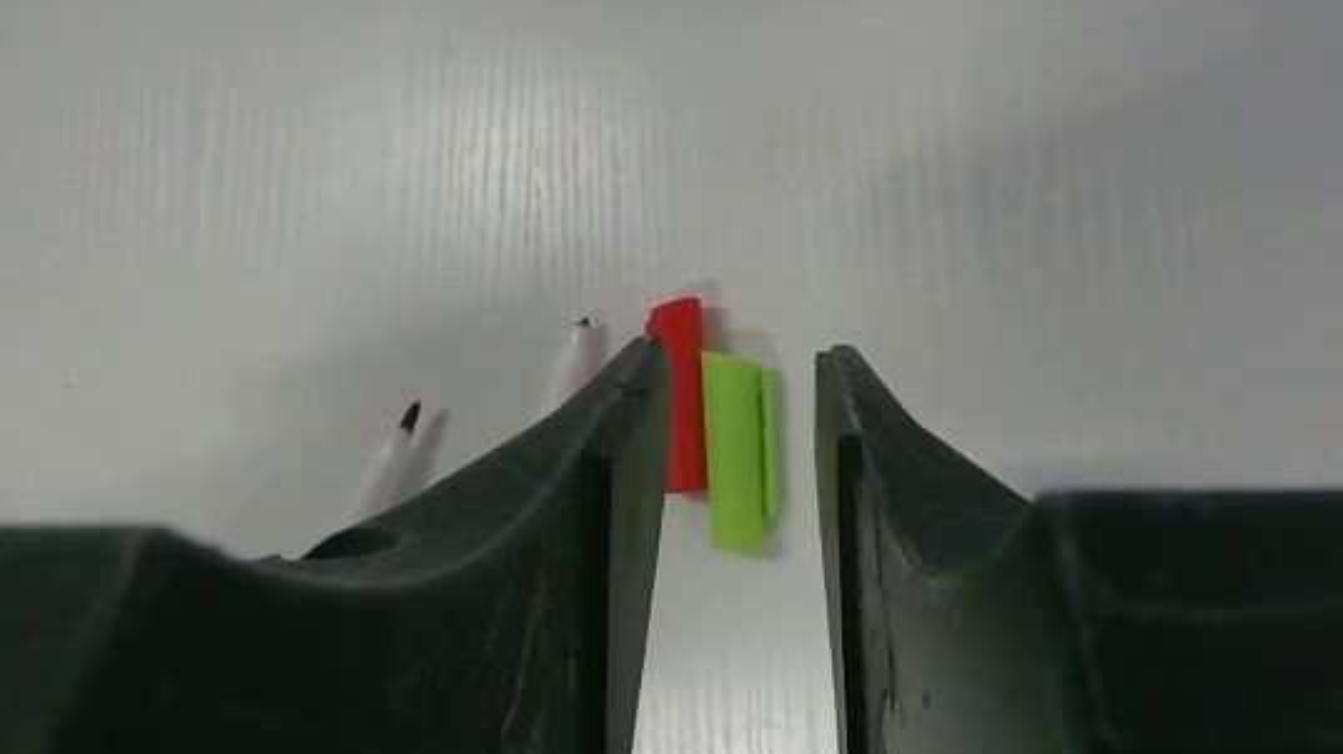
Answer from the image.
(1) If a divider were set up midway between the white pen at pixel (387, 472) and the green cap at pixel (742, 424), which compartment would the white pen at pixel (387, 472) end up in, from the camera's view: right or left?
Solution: left
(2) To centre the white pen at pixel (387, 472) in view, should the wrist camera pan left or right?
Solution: left
